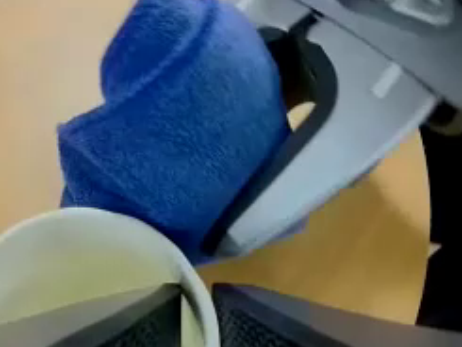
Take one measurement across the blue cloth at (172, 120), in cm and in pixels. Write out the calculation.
Real size ≈ 6.9 cm
Edges: (101, 76), (255, 171)
Size in pixels = √((255 - 101)² + (171 - 76)²) = 181 px
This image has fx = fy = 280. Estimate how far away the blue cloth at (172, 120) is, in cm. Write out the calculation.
Depth = focal length · real size / size in pixels = 280 · 6.9 / 181 = 10.7 cm
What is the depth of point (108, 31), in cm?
27.4
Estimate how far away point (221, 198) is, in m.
0.11
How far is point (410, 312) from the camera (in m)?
0.15
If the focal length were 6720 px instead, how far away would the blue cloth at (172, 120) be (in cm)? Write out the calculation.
Depth = focal length · real size / size in pixels = 6720 · 6.9 / 181 = 256.2 cm
